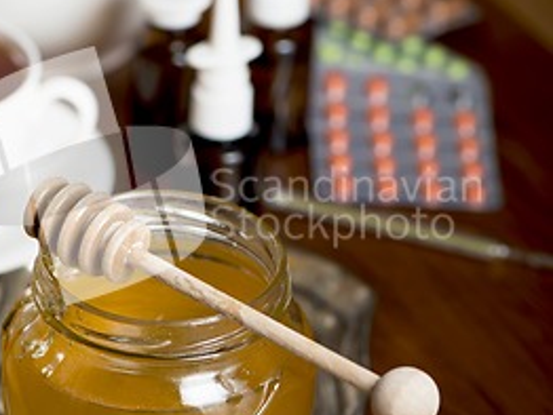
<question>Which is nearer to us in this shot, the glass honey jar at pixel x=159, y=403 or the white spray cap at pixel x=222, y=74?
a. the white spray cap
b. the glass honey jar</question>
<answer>b</answer>
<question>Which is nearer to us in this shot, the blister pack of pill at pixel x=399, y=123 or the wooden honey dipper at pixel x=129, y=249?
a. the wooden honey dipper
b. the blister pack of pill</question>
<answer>a</answer>
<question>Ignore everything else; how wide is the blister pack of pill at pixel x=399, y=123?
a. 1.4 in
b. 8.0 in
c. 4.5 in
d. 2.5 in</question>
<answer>d</answer>
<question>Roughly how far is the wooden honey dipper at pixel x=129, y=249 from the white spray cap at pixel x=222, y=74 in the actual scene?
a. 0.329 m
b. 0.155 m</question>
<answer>b</answer>
